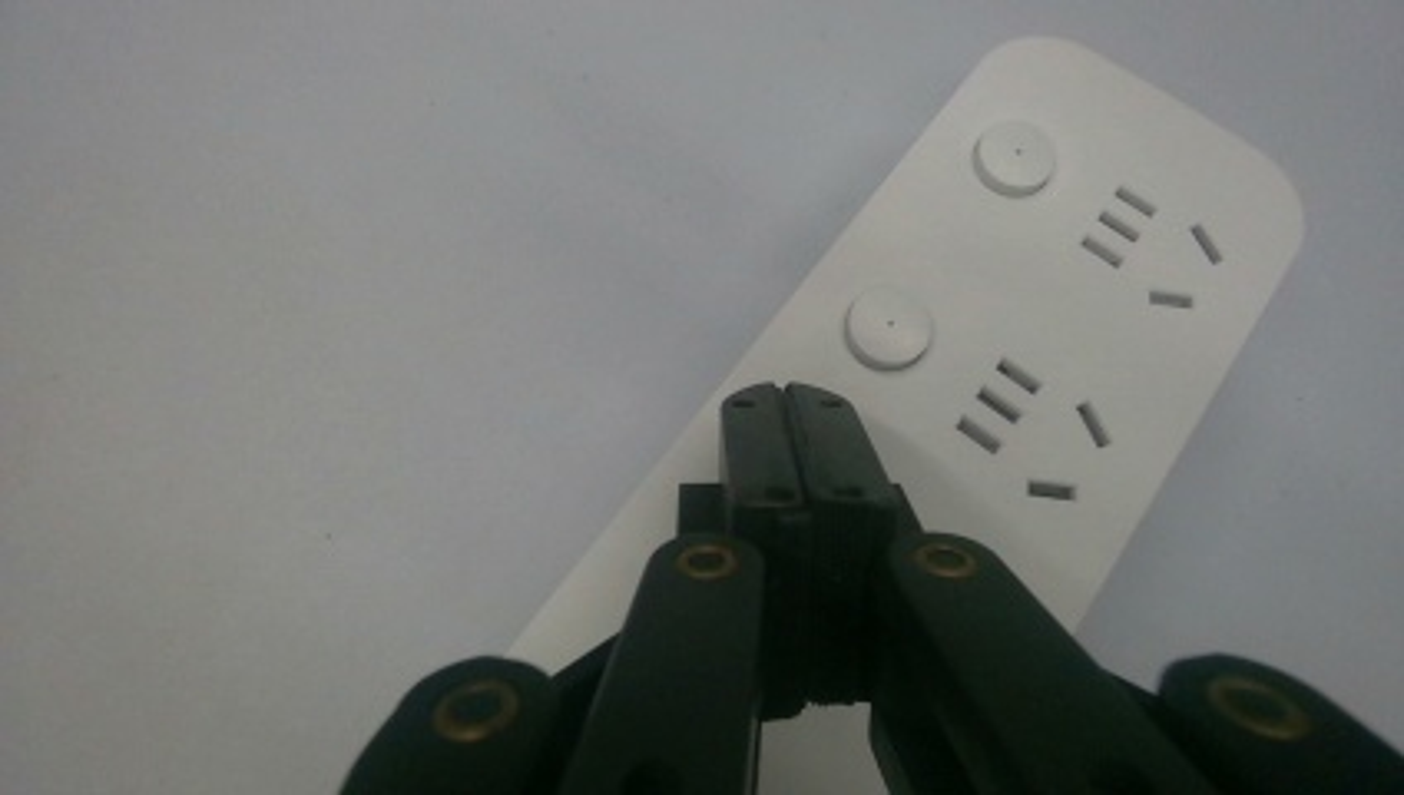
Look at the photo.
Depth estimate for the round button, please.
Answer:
About 11.8cm from the camera.
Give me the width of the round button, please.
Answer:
Around 1.4cm, I'd say.
